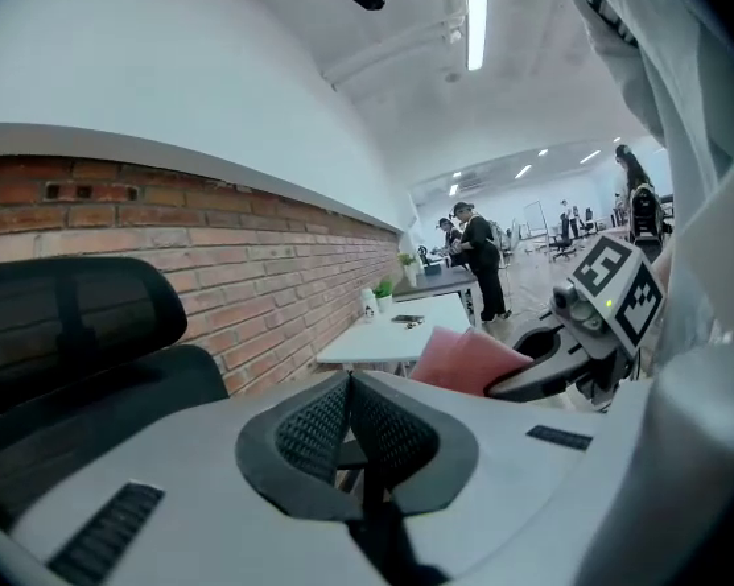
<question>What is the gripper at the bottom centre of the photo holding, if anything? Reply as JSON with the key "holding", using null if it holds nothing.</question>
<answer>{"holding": null}</answer>
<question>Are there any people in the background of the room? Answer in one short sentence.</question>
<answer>Yes, there are people in the background.</answer>
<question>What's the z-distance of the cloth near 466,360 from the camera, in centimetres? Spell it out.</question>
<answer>Eighteen centimetres.</answer>
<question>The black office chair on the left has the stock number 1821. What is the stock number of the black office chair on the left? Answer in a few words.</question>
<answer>Stock number 1821.</answer>
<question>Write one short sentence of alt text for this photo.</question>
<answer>A wide-angle view from a gripper in a bright room with a brick wall, white tables and people in the background.</answer>
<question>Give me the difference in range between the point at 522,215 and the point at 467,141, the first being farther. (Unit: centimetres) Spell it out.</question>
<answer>One hundred fifty-one centimetres.</answer>
